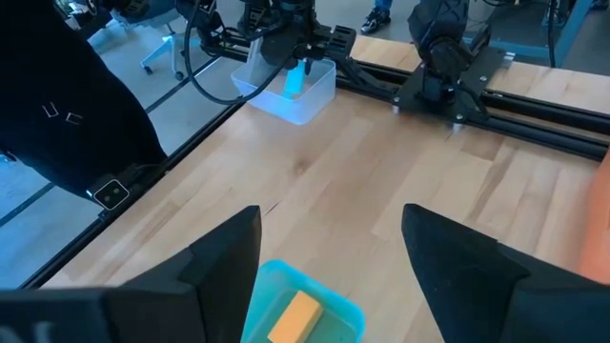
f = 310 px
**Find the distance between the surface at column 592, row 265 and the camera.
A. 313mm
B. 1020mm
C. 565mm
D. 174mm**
A.

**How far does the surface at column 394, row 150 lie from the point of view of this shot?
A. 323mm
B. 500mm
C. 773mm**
B.

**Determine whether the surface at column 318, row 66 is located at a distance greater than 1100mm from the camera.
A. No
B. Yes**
A.

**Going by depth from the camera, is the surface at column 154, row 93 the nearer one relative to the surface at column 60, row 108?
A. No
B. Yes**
A.

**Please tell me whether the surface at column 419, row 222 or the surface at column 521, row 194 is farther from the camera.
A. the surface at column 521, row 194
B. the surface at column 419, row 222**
A.

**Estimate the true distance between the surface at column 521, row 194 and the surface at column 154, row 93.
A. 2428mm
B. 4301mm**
A.

